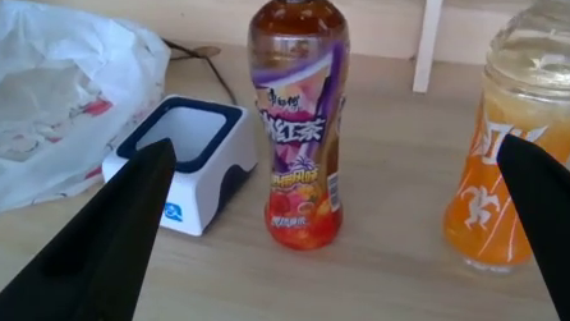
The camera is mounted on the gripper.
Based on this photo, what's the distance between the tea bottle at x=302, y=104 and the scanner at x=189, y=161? Approximately 13.0 cm.
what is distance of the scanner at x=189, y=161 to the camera Approximately 34.5 cm.
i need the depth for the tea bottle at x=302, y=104 Approximately 25.6 cm.
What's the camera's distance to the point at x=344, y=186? Approximately 40.6 cm.
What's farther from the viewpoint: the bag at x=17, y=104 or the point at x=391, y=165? The bag at x=17, y=104.
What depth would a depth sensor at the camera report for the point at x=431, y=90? Approximately 54.6 cm.
